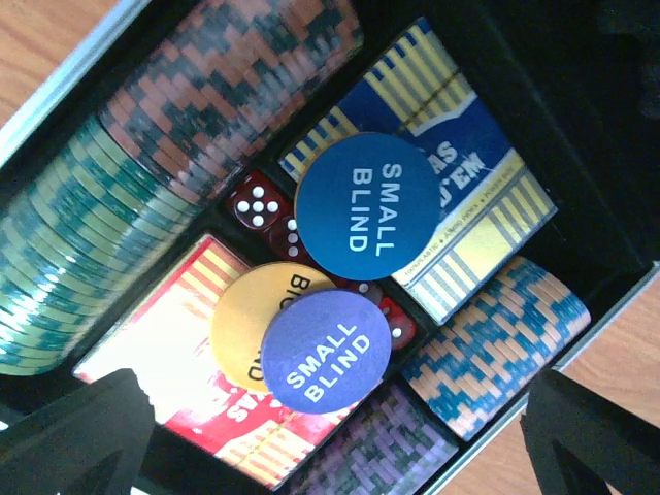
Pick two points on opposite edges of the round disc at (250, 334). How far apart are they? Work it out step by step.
Real size ~ 4.5 cm
Opposite edges: (225, 375), (295, 263)
Size in pixels = sqrt((295 - 225)**2 + (375 - 263)**2) = 132 px
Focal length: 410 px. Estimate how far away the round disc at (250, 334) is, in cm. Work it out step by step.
Depth = focal length * real size / size in pixels = 410 * 4.5 / 132 = 14.0 cm
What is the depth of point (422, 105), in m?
0.14
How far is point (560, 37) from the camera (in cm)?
12.2
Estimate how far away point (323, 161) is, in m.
0.13
